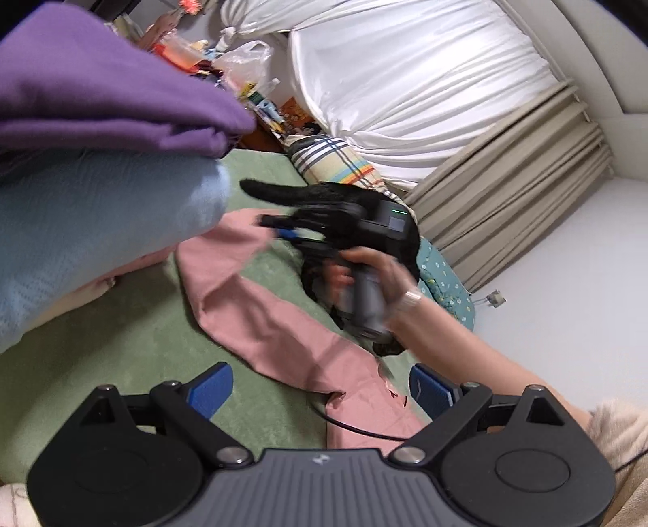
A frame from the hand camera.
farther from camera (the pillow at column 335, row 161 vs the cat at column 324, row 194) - The pillow.
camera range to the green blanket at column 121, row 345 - 23.7cm.
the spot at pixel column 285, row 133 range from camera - 161.3cm.
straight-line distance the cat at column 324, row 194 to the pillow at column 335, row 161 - 110.7cm.
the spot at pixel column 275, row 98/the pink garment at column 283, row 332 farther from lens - The spot at pixel column 275, row 98.
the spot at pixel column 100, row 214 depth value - 14.0cm.
